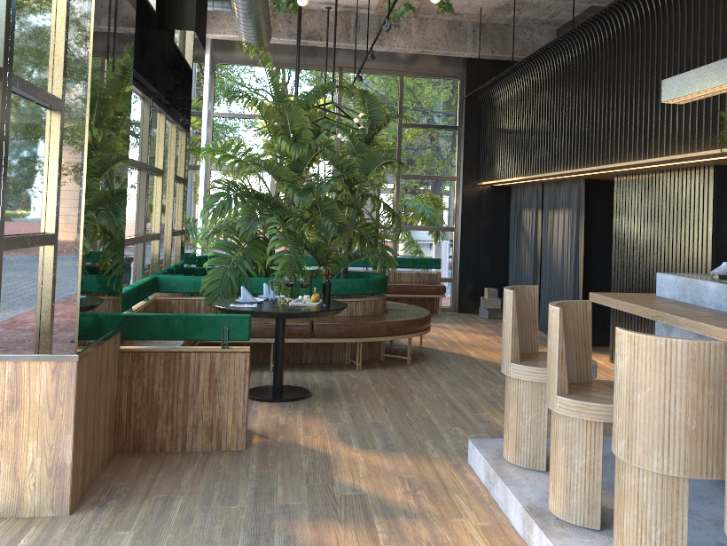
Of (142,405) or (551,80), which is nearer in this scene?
(142,405)

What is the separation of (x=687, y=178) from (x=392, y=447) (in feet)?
11.8

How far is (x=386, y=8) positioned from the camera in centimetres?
729

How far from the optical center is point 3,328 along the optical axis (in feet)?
13.2

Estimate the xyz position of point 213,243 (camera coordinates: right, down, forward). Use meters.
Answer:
(-1.46, -0.30, 7.87)

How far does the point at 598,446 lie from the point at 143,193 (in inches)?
220

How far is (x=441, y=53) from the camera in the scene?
1161 centimetres

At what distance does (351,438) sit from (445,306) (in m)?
7.31

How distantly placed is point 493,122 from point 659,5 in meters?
5.35

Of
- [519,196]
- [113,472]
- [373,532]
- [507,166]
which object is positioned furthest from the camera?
[519,196]

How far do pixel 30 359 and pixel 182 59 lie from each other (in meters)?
4.58

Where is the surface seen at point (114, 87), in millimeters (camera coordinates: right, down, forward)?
(-1399, -1048, 4500)

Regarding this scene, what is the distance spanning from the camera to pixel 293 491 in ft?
14.7

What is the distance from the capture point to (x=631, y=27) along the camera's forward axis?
6.70m

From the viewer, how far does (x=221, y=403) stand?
516 centimetres

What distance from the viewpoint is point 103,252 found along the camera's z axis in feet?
14.7

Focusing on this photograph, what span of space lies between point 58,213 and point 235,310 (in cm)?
233

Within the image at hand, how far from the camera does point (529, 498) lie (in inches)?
156

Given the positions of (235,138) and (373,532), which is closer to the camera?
(373,532)

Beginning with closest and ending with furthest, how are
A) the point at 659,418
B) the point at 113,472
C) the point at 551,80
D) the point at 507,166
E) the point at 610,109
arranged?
the point at 659,418 → the point at 113,472 → the point at 610,109 → the point at 551,80 → the point at 507,166

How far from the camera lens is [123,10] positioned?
4598 mm

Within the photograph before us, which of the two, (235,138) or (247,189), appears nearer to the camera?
(247,189)

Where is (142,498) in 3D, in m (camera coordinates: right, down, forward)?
(-1.13, 1.16, 4.36)
